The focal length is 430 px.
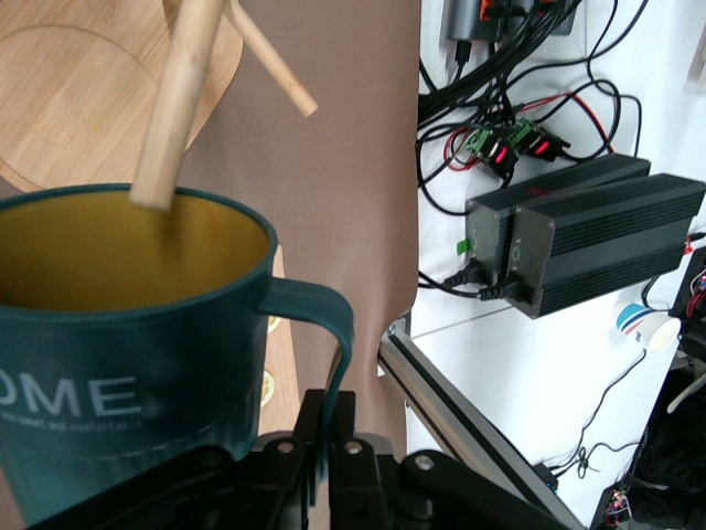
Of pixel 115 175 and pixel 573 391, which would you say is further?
pixel 573 391

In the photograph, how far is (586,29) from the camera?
47.8cm

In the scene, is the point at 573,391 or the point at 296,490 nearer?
the point at 296,490

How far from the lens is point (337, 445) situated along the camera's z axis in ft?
0.401

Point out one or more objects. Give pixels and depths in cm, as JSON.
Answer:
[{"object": "rack", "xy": [109, 88], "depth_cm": 30.7}]

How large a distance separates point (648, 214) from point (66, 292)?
539 millimetres

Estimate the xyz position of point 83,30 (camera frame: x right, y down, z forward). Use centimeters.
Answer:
(-18.5, -16.2, 28.8)

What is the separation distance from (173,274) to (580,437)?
99.8 cm

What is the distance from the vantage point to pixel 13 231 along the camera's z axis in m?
0.126

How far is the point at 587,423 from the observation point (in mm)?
898

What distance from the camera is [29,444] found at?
3.96 inches

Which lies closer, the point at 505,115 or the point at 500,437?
the point at 500,437

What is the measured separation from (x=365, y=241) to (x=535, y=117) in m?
0.252

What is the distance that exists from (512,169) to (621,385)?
0.653 m

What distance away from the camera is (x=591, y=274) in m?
0.476

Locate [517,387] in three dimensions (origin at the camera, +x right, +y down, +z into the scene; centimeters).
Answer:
(27.6, 20.0, 72.9)

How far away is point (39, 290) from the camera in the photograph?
13.5cm

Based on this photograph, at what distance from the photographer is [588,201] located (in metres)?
0.452
